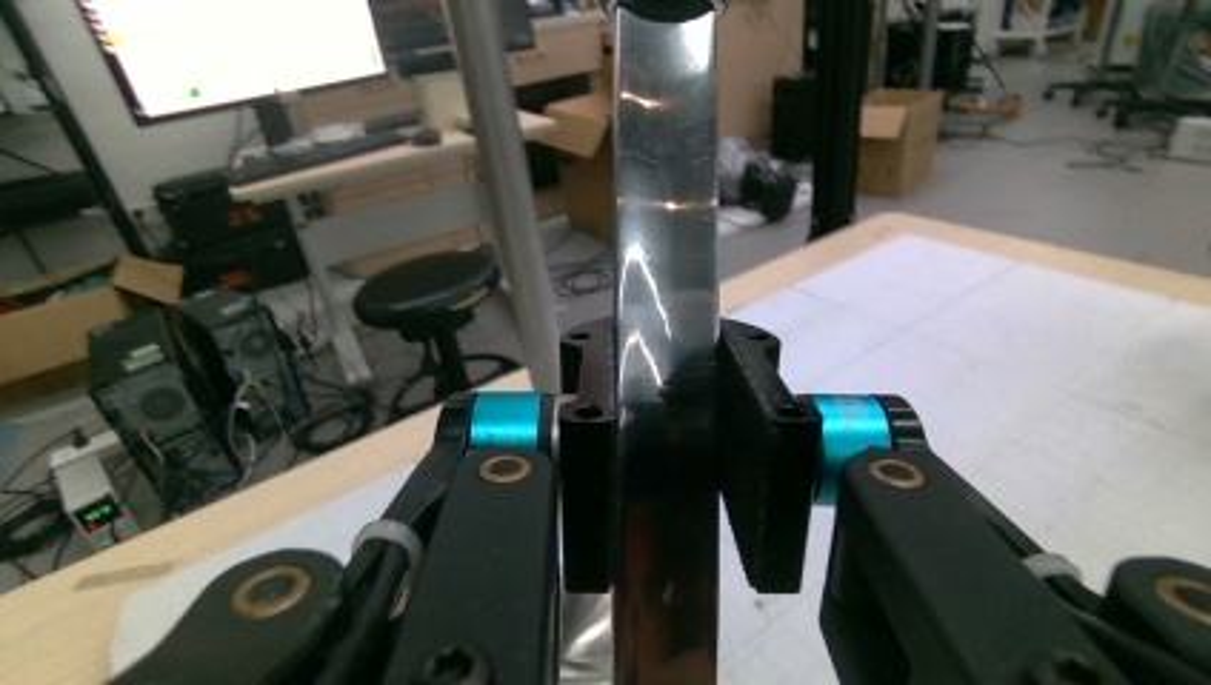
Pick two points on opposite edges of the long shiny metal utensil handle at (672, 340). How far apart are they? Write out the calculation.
Physical size ≈ 1.5 cm
Edges: (616, 340), (716, 341)
Apparent size = √((716 − 616)² + (341 − 340)²) = 100 px
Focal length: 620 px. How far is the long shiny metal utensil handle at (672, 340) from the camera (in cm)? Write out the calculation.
Distance = focal length × physical size / apparent size = 620 × 1.5 / 100 = 9.3 cm
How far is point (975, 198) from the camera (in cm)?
247.4
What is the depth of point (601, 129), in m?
2.163
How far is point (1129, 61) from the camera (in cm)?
369.9
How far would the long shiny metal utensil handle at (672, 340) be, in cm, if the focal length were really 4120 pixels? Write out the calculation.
Distance = focal length × physical size / apparent size = 4120 × 1.5 / 100 = 61.8 cm
